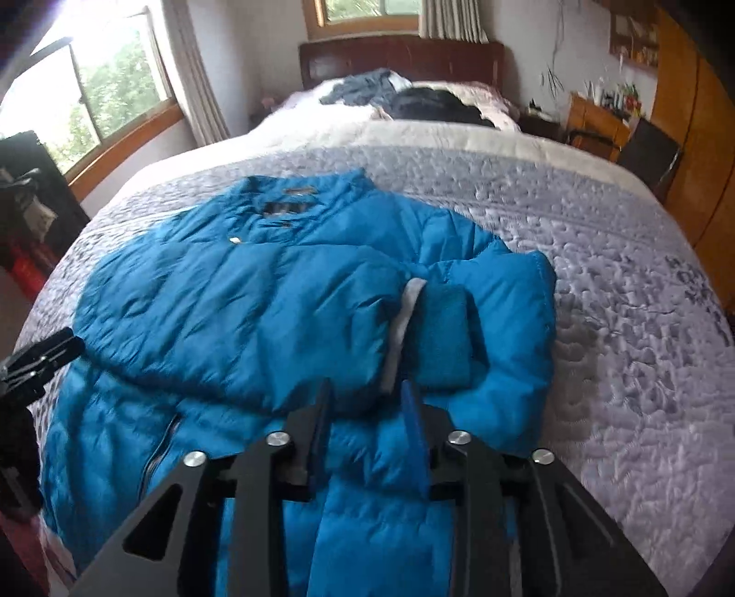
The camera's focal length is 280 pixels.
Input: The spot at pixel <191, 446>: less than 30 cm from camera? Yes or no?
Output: yes
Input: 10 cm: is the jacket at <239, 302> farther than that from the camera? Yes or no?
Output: yes
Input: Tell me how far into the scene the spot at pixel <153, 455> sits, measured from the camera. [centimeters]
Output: approx. 13.7 cm
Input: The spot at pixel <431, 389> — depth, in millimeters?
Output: approx. 149 mm
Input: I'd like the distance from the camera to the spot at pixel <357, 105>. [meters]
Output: approx. 1.445 m
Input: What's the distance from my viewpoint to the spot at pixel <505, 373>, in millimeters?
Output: approx. 138 mm
